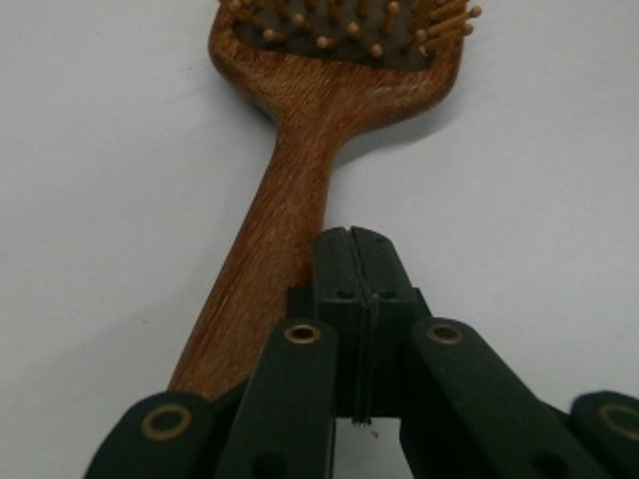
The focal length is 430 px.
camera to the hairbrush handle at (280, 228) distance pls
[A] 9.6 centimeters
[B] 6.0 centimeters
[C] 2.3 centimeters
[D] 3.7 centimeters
[A]
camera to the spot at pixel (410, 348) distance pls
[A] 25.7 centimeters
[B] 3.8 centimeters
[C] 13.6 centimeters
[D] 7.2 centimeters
[D]
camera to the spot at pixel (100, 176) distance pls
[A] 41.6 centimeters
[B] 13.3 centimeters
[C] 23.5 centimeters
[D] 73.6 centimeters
[B]
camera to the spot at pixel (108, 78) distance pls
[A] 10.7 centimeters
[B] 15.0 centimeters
[B]
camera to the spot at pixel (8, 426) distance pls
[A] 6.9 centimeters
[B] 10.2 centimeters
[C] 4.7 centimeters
[B]
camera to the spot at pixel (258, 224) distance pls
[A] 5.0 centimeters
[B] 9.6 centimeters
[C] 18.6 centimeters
[B]
